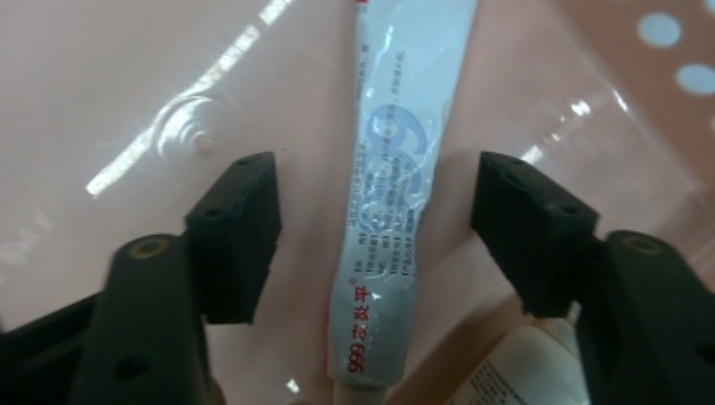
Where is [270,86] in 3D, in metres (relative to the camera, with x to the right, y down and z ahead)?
(-0.024, -0.032, 0.102)

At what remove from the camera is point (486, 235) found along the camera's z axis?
9.3 centimetres

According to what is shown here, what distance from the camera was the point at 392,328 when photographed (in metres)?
0.093

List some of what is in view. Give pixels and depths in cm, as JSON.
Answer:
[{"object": "ointment tube", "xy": [397, 194], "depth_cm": 9.2}]

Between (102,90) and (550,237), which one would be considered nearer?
(550,237)

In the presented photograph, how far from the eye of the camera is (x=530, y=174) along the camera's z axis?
0.083m

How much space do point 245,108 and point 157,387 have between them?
77mm

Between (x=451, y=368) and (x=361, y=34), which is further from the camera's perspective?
(x=451, y=368)

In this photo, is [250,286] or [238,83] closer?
[250,286]

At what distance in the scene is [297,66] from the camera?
4.01 inches

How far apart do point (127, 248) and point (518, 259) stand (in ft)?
0.262

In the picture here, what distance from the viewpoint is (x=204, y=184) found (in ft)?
0.346

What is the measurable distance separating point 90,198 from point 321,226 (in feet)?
0.220

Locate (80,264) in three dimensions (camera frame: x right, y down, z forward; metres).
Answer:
(-0.082, 0.018, 0.108)

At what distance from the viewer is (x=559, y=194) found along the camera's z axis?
7.5 centimetres

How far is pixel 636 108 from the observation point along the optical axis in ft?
0.341

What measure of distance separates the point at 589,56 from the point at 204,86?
108 millimetres

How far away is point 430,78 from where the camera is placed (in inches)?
3.64
